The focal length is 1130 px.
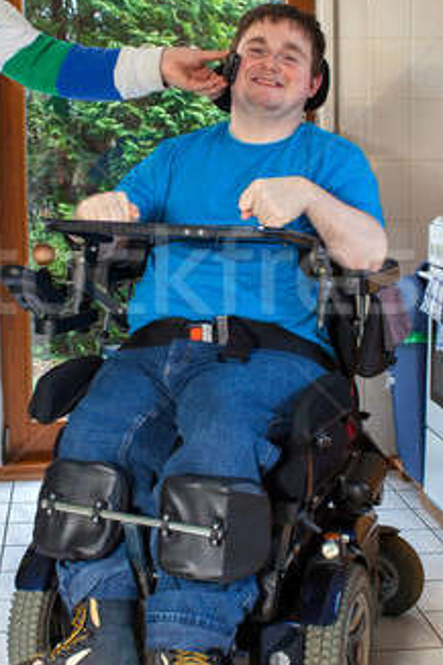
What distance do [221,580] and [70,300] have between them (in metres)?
0.62

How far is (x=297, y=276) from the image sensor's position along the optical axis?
205cm

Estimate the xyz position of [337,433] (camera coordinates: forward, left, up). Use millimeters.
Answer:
(1991, -203, -176)

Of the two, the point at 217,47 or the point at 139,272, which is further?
the point at 217,47

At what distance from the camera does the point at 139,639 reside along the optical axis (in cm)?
183

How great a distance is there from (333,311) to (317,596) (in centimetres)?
50

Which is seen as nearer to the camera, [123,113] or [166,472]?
[166,472]

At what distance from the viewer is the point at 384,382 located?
3.78 metres

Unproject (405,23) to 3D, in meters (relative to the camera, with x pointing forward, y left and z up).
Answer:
(3.59, -0.59, 0.99)

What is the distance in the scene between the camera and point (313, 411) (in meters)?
1.85

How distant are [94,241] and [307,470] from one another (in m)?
0.58

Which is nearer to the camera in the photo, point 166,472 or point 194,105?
point 166,472

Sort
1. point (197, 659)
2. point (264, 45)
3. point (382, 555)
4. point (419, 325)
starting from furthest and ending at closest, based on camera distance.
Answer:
1. point (419, 325)
2. point (382, 555)
3. point (264, 45)
4. point (197, 659)

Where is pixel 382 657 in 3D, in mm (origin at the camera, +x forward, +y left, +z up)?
(2382, -333, -671)

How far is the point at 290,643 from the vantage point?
189 centimetres

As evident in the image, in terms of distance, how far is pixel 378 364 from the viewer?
204 centimetres

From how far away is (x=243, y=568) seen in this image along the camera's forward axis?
171 centimetres

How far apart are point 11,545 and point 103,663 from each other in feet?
4.42

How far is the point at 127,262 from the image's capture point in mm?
2124

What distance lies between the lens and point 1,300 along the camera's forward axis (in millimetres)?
3605

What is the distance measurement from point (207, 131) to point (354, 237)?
1.51 feet

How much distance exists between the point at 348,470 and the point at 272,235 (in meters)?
0.58

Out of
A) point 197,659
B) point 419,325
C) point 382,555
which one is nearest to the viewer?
point 197,659
